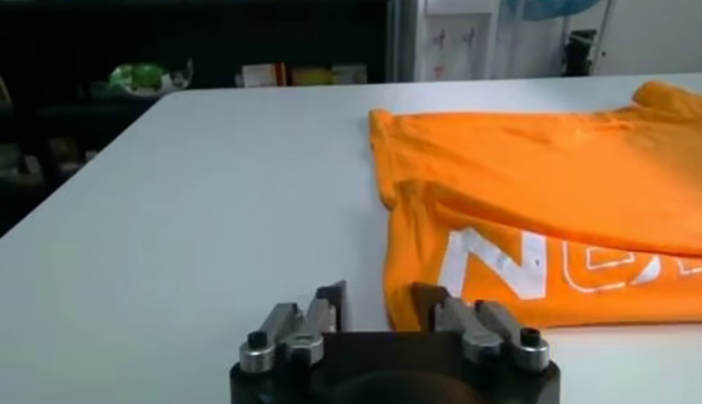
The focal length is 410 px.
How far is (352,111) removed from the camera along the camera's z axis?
20.16 inches

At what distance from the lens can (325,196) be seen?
13.35 inches

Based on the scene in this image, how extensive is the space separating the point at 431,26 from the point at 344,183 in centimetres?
125.6

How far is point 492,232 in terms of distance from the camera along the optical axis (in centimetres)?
27.7

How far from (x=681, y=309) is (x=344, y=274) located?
18.8cm

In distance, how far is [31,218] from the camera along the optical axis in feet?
1.063

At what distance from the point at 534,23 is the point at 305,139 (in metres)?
1.761

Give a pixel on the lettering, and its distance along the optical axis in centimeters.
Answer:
[508, 262], 25.7 centimeters

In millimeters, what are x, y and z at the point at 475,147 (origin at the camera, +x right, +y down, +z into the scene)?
(125, -54, 408)

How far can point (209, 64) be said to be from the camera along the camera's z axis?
1792 millimetres

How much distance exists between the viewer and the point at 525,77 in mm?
1908

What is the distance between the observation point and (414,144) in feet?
1.339

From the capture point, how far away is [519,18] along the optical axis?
4.826ft

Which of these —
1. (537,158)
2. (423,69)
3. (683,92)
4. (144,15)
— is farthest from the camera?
(144,15)

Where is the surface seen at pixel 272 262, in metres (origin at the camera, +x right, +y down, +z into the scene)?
(-0.051, 0.039, 0.270)

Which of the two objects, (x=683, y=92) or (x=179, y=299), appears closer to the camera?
(x=179, y=299)

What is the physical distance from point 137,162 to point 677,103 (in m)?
0.596

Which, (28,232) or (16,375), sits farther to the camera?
(28,232)
